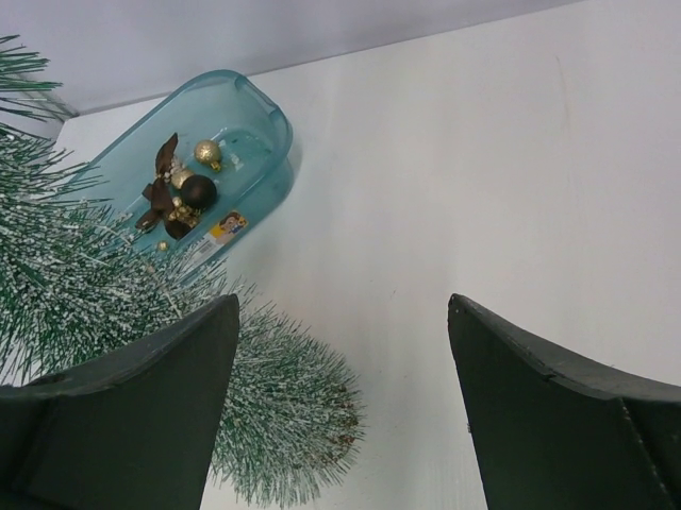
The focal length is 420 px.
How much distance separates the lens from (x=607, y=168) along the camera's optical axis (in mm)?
418

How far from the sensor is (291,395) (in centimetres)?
27.8

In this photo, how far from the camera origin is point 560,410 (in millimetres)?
72

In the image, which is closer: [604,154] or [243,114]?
[604,154]

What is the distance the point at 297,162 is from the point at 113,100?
48.9cm

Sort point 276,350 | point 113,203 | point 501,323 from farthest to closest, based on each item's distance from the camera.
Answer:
point 113,203, point 276,350, point 501,323

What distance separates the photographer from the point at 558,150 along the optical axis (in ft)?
1.458

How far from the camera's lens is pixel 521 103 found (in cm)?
48.5

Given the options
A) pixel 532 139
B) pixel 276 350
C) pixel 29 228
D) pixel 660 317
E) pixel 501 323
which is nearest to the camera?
pixel 501 323

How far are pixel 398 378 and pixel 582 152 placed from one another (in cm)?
30.4

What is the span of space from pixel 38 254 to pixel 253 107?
0.458 metres

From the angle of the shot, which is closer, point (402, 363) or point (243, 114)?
point (402, 363)

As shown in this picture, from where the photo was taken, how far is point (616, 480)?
60 mm

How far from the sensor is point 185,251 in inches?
18.66

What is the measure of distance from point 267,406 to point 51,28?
2.466 ft

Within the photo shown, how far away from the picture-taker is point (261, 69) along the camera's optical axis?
27.64 inches

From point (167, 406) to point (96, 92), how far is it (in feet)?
2.950

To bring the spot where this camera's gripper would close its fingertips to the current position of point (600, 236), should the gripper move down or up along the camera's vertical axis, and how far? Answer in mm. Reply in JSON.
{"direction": "up", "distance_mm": 37}

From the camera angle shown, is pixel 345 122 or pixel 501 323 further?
pixel 345 122

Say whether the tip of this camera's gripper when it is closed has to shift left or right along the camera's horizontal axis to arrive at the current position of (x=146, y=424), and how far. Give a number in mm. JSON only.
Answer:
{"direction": "left", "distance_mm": 38}

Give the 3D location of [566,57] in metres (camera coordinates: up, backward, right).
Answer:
(0.239, -0.491, 0.265)

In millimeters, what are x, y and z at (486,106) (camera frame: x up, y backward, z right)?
(182, -500, 171)

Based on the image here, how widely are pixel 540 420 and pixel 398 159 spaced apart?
45.9 cm

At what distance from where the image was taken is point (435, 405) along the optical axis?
38.1 centimetres

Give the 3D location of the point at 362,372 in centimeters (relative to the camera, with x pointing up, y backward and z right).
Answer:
(-11.5, -41.7, 1.7)

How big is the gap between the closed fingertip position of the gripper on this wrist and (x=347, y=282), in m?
0.316

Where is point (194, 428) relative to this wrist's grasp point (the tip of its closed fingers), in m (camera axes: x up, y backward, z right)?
(-0.027, 0.044, -0.037)
